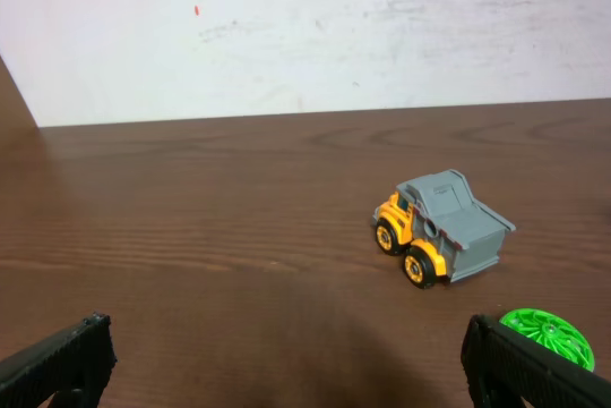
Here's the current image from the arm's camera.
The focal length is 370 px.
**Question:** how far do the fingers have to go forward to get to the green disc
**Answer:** approx. 4.1 inches

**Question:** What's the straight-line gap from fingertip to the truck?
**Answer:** approx. 8.1 inches

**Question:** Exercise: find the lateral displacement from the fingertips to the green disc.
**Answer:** 6.6 inches right

